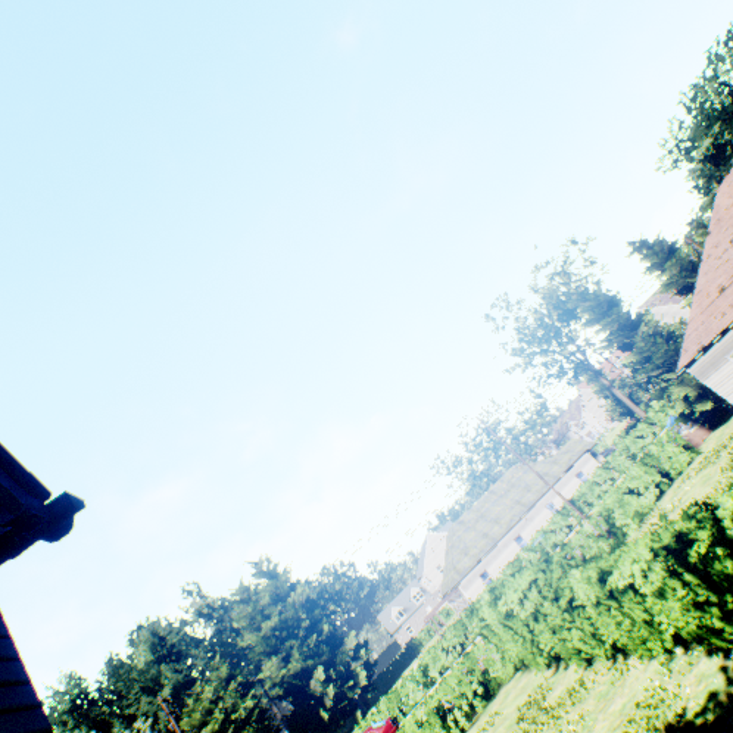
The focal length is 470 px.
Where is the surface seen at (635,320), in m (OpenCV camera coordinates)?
(15.19, -2.59, 25.87)

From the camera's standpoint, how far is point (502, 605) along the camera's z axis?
14.4 m

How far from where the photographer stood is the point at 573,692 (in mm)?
12548

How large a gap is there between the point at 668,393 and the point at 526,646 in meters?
16.3

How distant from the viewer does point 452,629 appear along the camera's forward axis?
1340 inches

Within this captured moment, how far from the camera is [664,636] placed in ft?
30.5

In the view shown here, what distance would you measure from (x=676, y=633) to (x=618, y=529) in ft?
41.8

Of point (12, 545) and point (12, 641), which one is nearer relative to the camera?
point (12, 641)

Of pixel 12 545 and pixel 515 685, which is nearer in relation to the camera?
pixel 12 545

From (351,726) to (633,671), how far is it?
218 feet

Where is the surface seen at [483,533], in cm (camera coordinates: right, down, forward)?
(1216, 1723, 4759)

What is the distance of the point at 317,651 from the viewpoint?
61.7 meters

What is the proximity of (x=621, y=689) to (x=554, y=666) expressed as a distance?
5769mm

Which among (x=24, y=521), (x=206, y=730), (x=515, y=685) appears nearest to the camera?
(x=24, y=521)

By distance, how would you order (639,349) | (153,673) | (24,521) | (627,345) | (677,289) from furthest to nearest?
(153,673), (677,289), (627,345), (639,349), (24,521)

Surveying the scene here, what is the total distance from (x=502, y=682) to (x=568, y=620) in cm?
915

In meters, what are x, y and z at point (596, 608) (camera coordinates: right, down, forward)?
(5.59, 5.86, 11.01)

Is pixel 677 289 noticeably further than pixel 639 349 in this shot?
Yes

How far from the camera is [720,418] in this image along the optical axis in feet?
82.2

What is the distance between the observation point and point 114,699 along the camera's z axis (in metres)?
58.2

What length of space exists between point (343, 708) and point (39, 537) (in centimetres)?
6941

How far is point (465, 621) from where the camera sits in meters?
34.1

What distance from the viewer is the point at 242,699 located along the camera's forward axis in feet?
174
